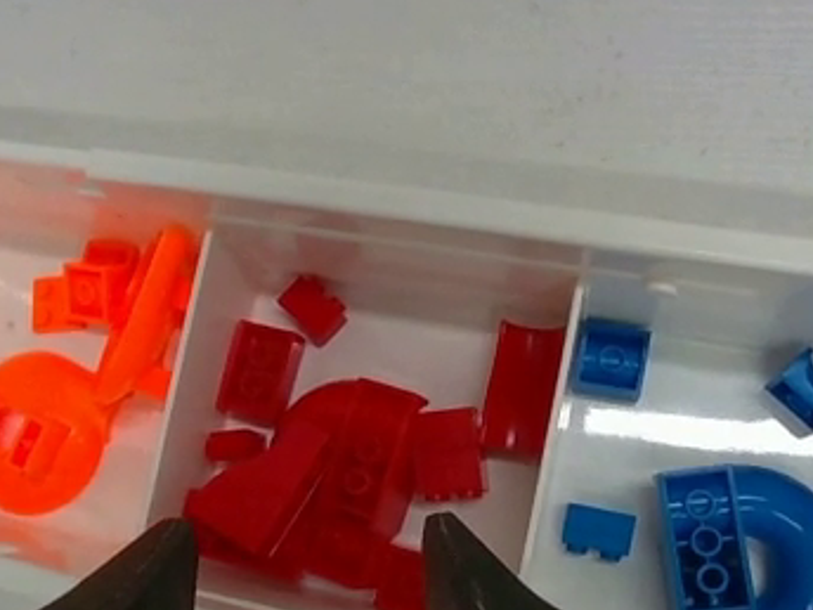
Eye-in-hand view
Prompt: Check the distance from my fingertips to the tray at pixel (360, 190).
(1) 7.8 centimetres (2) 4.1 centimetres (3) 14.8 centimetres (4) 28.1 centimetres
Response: 1

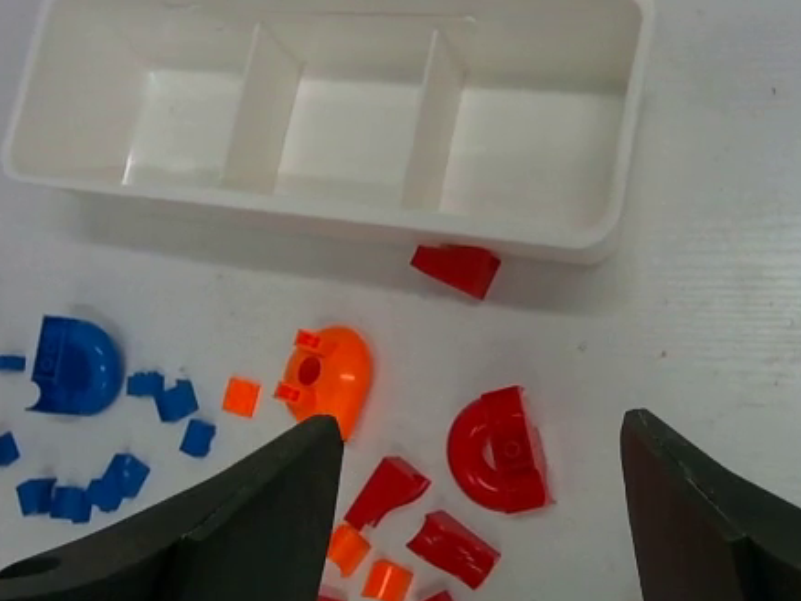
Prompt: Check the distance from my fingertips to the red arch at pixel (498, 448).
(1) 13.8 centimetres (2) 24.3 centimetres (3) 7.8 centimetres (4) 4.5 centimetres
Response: 1

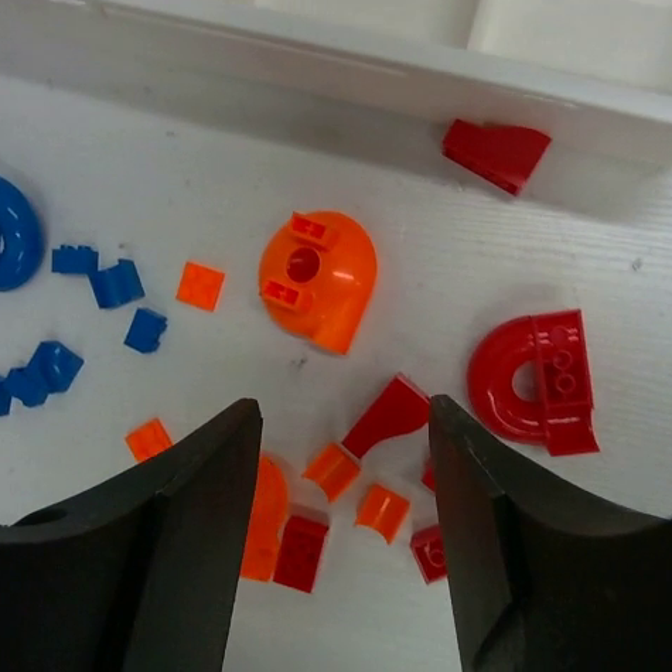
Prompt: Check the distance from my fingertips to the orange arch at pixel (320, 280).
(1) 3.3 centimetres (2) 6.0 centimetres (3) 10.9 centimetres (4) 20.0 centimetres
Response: 2

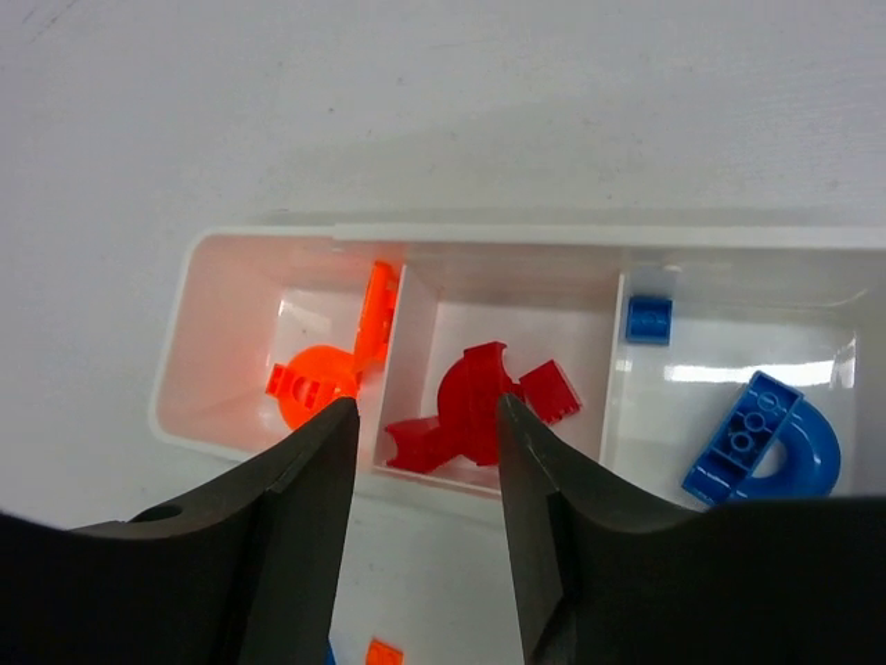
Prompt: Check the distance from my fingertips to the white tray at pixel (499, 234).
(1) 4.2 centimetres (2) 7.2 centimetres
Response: 2

